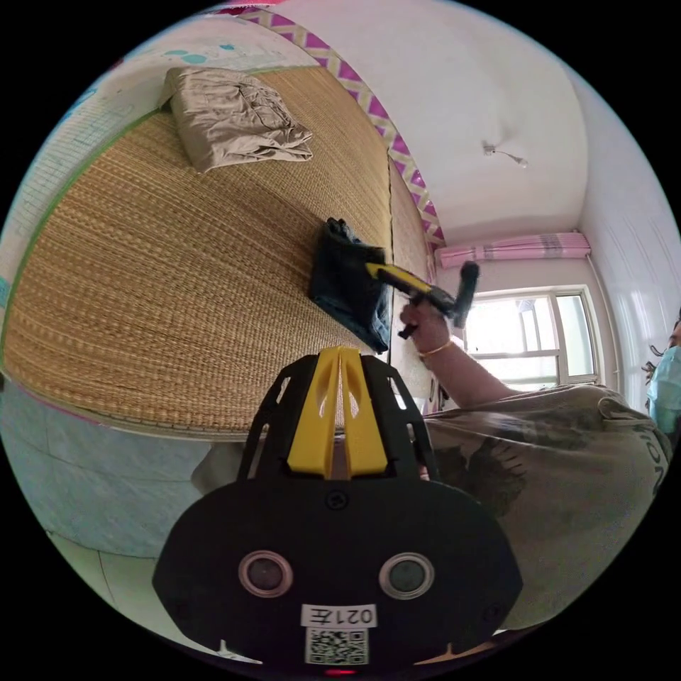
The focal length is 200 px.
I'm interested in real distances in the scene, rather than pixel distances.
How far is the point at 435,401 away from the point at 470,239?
2390 millimetres

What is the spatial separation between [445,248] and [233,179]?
3.025 m

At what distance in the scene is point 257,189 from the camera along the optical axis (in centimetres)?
35.5

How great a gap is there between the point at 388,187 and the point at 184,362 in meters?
1.615

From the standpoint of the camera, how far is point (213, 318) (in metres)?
0.292

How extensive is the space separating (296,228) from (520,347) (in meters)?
2.927

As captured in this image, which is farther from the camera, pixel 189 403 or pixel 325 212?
pixel 325 212

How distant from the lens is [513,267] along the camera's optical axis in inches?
79.04

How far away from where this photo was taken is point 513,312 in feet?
7.007

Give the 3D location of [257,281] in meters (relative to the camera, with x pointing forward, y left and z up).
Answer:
(0.368, 0.168, 0.128)

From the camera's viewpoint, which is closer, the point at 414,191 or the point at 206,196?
the point at 206,196

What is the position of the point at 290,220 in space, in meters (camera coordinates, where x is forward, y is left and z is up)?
(0.437, 0.129, 0.318)

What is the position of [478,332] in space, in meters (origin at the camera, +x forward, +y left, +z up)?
(2.385, -1.883, 0.195)

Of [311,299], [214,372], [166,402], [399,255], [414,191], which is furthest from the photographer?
[414,191]

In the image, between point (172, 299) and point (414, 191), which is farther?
point (414, 191)

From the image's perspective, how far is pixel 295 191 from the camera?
449 millimetres

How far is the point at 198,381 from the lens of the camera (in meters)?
0.262

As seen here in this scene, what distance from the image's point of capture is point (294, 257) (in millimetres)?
449

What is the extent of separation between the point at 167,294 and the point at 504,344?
3095 mm

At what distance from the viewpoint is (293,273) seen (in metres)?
0.444

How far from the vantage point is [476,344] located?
2.385 m

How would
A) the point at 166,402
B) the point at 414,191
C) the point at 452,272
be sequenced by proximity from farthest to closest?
the point at 452,272 > the point at 414,191 > the point at 166,402

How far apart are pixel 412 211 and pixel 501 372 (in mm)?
2245
